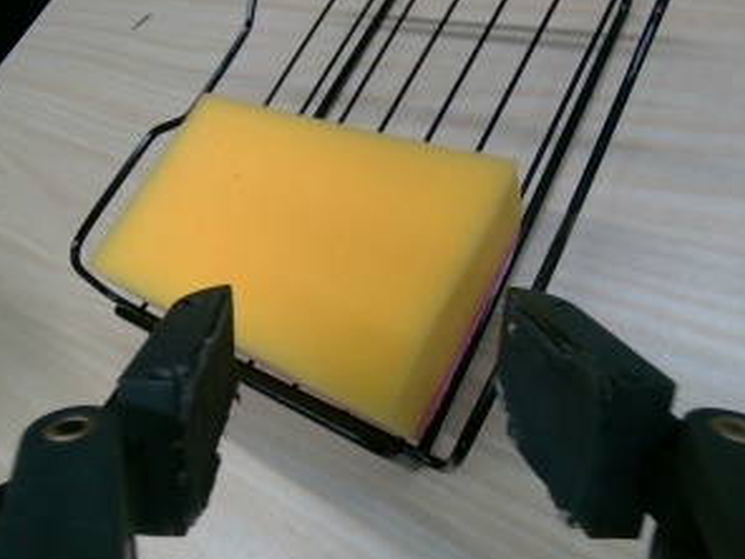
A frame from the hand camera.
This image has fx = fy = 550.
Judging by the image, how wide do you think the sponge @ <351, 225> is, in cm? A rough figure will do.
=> 7 cm
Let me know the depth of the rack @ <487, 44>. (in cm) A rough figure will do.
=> Approximately 23 cm.
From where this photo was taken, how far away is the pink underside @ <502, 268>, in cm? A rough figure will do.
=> Roughly 14 cm.
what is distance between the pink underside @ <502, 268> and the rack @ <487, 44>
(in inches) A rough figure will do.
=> approx 5 in
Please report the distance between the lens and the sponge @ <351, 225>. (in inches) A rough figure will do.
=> Its depth is about 6 in.
